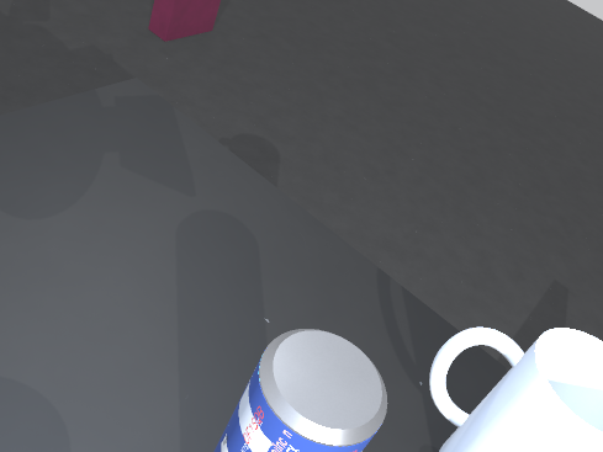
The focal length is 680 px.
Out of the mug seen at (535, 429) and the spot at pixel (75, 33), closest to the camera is the mug seen at (535, 429).
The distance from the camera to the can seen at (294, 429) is 24.5 cm.
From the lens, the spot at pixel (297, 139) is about 204.9 cm away.
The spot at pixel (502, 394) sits 36.8 cm from the camera.
